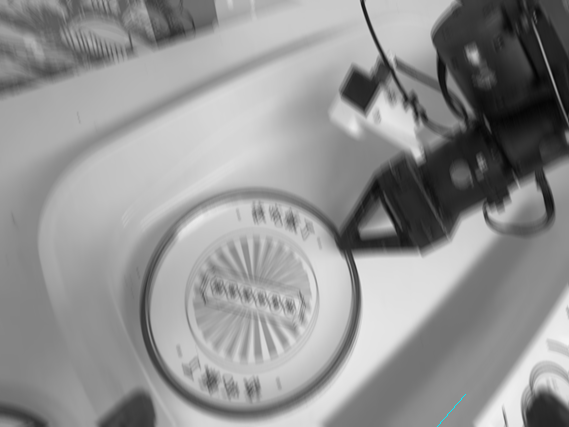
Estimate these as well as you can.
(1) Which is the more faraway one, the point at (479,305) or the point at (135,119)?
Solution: the point at (135,119)
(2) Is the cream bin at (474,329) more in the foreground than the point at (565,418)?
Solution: no
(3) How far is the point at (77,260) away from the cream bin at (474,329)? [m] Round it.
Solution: about 0.35 metres
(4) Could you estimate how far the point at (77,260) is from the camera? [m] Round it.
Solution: about 0.31 metres
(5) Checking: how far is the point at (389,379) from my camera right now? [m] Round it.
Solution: about 0.33 metres
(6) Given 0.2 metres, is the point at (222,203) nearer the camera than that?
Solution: no
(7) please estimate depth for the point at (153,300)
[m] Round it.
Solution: about 0.33 metres
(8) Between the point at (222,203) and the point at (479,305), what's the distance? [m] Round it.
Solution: about 0.27 metres
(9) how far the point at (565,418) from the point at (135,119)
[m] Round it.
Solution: about 0.46 metres
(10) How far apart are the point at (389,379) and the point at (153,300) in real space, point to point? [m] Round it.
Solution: about 0.21 metres
